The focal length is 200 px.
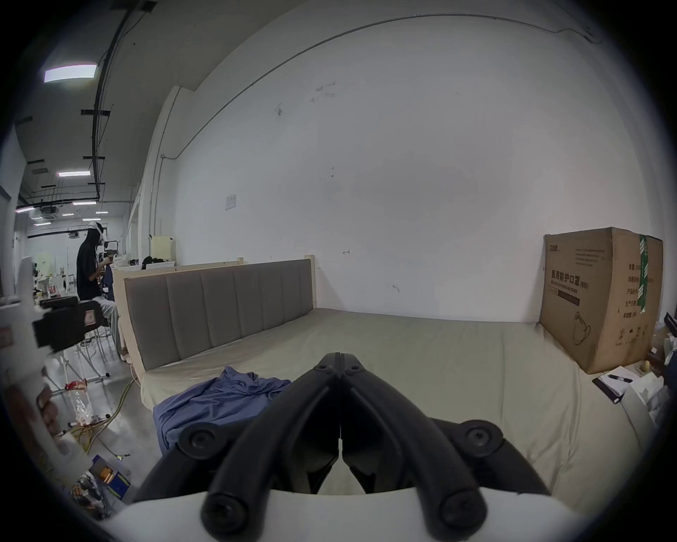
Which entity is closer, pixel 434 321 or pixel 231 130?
pixel 434 321

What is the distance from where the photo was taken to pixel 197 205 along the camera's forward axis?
7.617 ft

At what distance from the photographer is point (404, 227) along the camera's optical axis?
1.128 meters

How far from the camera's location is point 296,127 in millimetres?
1421

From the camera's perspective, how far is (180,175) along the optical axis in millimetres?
2659

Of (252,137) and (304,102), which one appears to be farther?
(252,137)

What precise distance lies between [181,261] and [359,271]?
3.207 meters

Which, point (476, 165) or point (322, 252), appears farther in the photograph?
point (322, 252)

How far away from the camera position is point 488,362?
53.5cm

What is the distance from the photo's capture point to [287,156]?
1.486 metres

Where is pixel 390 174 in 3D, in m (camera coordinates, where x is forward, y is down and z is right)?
(1.126, -0.600, 0.322)

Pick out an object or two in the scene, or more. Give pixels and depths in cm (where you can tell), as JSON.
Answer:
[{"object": "shirt", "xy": [219, 400], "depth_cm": 41.1}, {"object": "big cardboard box", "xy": [601, 301]}]

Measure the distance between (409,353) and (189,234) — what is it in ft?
10.723

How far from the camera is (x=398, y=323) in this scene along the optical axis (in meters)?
1.036

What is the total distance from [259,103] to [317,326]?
238.2cm

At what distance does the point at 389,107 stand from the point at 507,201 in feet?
3.191

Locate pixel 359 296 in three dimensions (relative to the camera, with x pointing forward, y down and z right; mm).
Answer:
(1310, 169, 140)

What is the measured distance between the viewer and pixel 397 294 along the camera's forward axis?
46.78 inches
